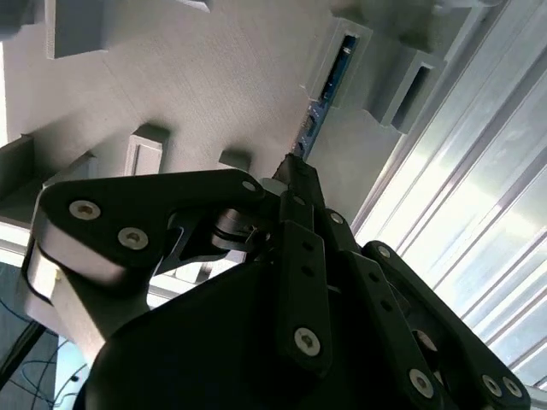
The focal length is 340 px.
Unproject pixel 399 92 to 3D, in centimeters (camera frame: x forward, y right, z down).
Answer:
(15.1, 5.7, -4.9)

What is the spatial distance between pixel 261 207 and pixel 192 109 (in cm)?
9.0

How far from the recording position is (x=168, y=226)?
93 millimetres

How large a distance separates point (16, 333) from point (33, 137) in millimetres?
1844

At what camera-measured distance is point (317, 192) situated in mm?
142

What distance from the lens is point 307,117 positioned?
17.2cm

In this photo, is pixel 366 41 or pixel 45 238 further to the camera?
pixel 366 41

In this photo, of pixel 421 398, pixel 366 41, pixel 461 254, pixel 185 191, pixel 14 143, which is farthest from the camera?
pixel 461 254

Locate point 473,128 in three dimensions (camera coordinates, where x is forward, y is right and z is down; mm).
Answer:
(188, 113, -41)

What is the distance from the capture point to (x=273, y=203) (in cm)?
12.3

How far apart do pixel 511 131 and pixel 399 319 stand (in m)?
0.162

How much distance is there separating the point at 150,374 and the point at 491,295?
10.69 inches

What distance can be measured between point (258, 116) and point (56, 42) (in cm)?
9.4

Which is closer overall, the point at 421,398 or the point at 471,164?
the point at 421,398

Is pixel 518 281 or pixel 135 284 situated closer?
pixel 135 284

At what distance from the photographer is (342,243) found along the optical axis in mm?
115

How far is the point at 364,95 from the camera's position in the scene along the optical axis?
6.90 inches

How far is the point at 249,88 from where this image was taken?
0.175 m

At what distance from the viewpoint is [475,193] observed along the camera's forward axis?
208 millimetres

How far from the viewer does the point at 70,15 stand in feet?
0.435

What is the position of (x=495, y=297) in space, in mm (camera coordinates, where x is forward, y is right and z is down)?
(251, 167, 72)

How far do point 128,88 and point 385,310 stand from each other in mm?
162

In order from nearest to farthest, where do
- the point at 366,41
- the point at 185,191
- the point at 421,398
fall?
the point at 421,398 → the point at 185,191 → the point at 366,41
